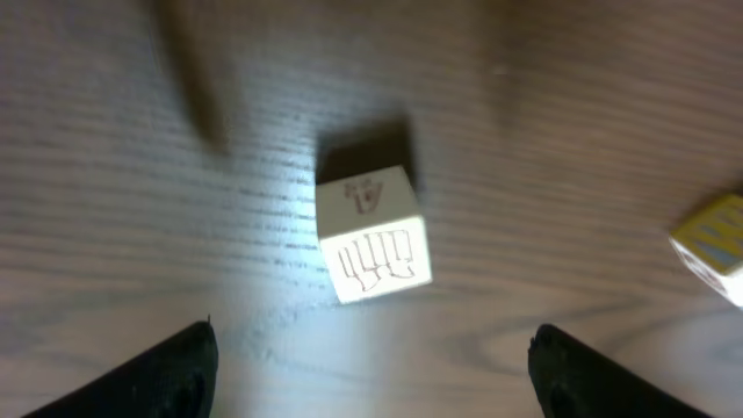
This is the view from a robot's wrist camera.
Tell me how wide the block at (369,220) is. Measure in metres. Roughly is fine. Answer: 0.03
